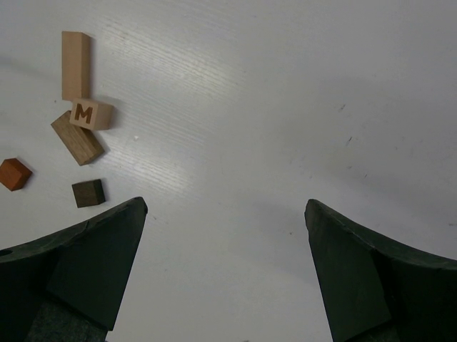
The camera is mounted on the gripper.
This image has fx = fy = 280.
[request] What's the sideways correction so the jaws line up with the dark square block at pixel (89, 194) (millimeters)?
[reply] Left 169 mm.
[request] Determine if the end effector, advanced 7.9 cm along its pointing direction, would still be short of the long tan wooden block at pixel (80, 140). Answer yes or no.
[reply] Yes.
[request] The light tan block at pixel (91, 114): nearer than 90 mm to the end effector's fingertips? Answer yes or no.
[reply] No.
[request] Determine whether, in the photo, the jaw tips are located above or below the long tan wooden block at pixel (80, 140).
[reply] Below.
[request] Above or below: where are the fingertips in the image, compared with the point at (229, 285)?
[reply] Above.
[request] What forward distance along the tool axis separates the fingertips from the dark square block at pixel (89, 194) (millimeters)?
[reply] About 108 mm.
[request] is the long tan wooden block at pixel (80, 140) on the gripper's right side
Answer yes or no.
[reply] No.
